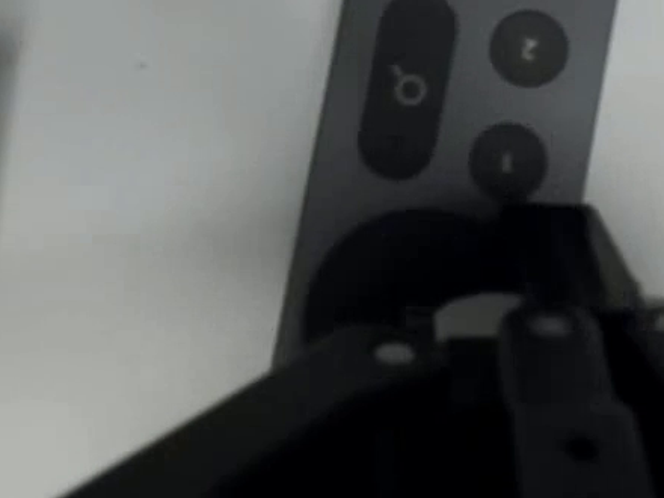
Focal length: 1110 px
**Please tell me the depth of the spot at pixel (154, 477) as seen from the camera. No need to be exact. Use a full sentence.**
The camera sees the spot at pixel (154, 477) at a depth of 0.10 metres.

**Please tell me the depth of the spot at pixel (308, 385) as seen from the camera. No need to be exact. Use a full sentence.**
The camera sees the spot at pixel (308, 385) at a depth of 0.12 metres.

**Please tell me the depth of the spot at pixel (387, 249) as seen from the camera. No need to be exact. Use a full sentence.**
The camera sees the spot at pixel (387, 249) at a depth of 0.19 metres.

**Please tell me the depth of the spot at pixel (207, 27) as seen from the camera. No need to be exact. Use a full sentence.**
The camera sees the spot at pixel (207, 27) at a depth of 0.19 metres.

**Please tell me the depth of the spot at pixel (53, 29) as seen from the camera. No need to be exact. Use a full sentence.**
The camera sees the spot at pixel (53, 29) at a depth of 0.19 metres.

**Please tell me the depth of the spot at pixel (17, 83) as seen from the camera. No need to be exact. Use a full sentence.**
The camera sees the spot at pixel (17, 83) at a depth of 0.19 metres.

